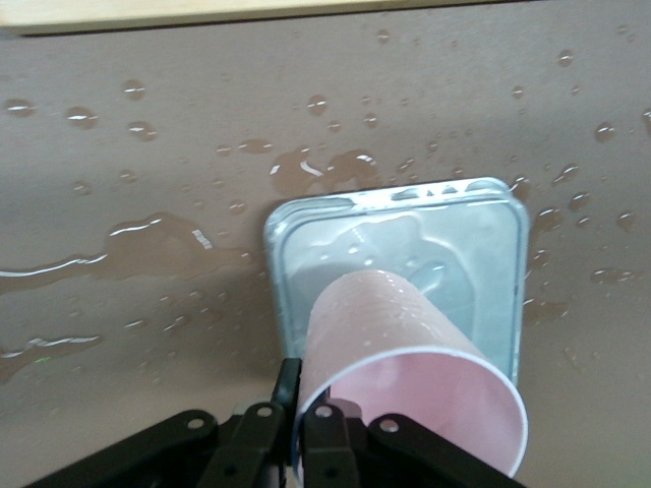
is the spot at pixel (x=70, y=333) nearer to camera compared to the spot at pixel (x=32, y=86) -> No
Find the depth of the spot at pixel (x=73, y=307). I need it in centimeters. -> 23.9
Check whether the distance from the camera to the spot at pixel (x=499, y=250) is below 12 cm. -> No
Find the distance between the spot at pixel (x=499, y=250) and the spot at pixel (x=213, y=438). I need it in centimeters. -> 17.6
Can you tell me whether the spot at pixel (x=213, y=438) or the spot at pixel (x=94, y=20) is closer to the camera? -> spot at pixel (x=213, y=438)
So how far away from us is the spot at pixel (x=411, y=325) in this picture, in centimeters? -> 12.8
